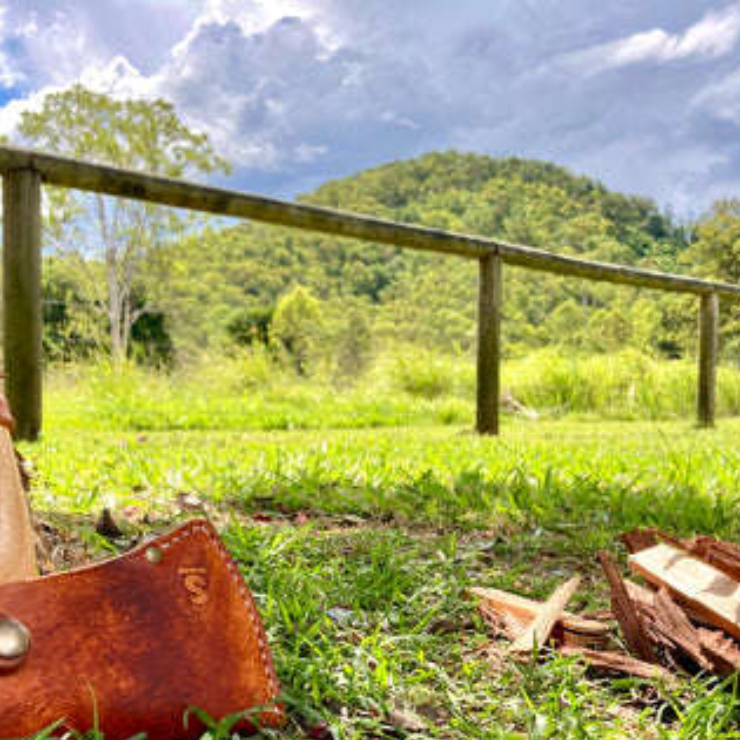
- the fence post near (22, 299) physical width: 14 cm.
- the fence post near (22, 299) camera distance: 386 cm.
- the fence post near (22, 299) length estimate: 98 cm.
